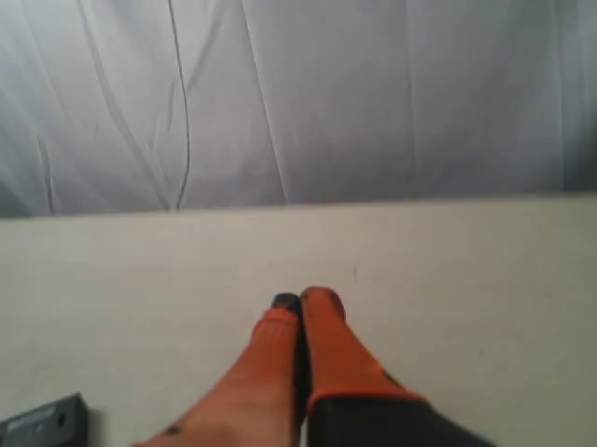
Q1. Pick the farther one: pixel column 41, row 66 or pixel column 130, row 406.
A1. Pixel column 41, row 66.

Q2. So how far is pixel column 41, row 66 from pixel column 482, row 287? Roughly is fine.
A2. 33 in.

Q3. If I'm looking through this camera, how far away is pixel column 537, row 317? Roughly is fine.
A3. 18 in.

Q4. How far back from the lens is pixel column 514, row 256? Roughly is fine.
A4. 22 in.

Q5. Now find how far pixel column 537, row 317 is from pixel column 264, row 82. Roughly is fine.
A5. 22 in.

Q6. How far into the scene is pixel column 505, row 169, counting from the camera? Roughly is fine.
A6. 31 in.

